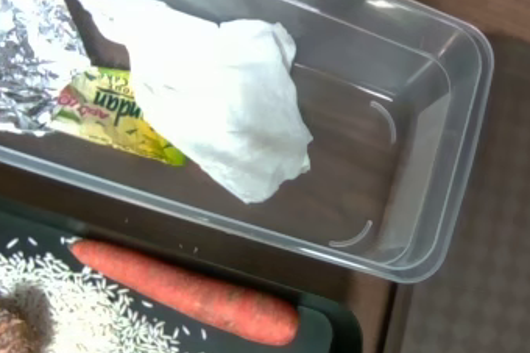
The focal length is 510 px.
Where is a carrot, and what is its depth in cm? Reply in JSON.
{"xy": [242, 311], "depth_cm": 28.3}
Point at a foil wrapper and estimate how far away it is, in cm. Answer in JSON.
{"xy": [21, 58], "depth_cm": 28.1}
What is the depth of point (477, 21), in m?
0.363
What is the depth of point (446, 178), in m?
0.245
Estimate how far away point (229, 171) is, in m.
0.297
